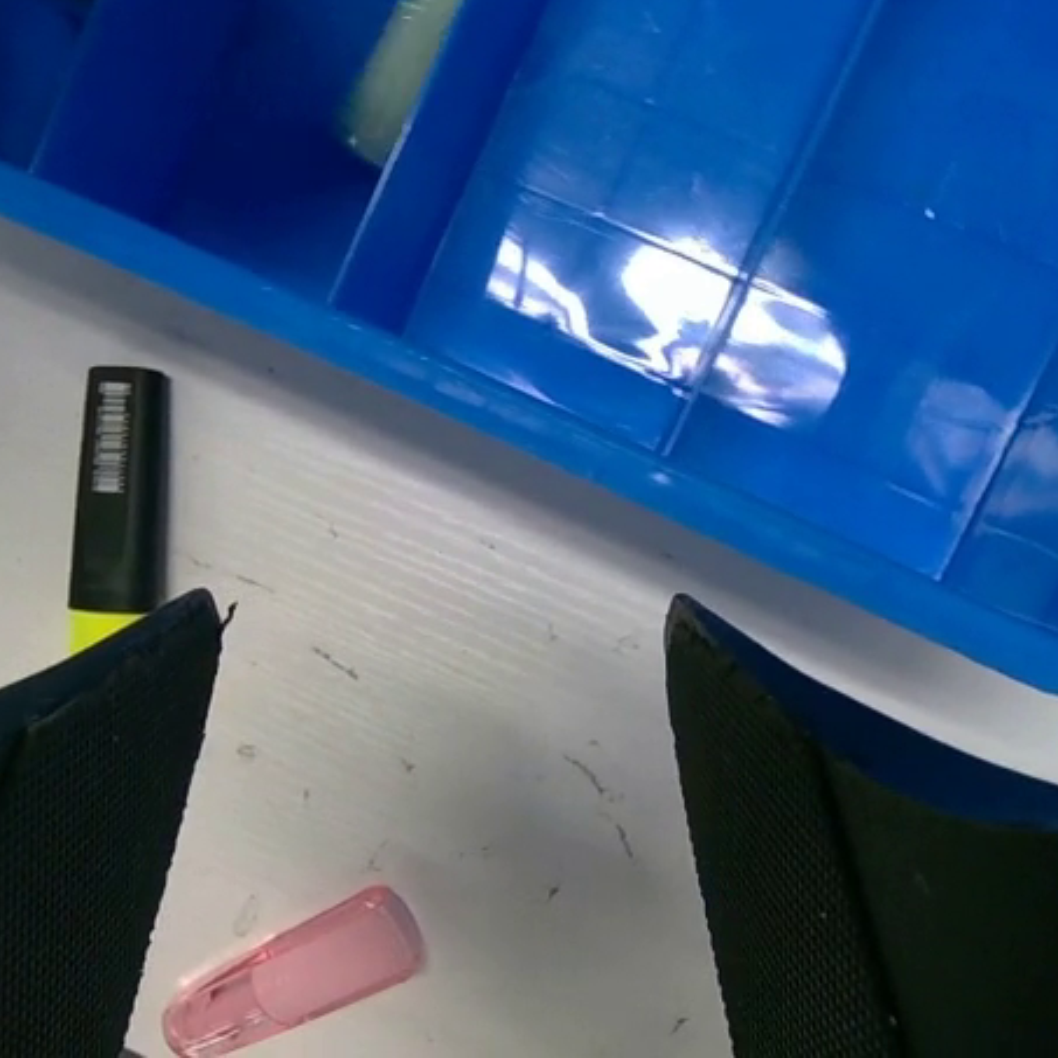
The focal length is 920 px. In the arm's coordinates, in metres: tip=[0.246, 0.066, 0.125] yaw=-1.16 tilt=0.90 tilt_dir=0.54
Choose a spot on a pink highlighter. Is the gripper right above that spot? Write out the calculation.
Pink highlighter: pixel (290, 1000)
Going straight down, the gripper lands at: (519, 570)
Error right in the image ~ -0.068 m
Error up in the image ~ -0.132 m
Image right, in the arm's axes = (cos(yaw), sin(yaw)) = (cos(-1.16), sin(-1.16)) = (0.399, -0.917)
Image up, in the arm's axes = (-sin(yaw), cos(yaw)) = (0.917, 0.399)
Move = error right * image right + error up * image up = -0.068 * (0.399, -0.917) + (-0.132) * (0.917, 0.399) = (-0.148, 0.010) m
New position = tip + move = (0.246, 0.066) + (-0.148, 0.010) = (0.098, 0.076) m
Length of the move = sqrt((-0.148)**2 + 0.010**2) = 0.148 m
Lined up (within 0.02 m)? 0.148 >= 0.02, so no
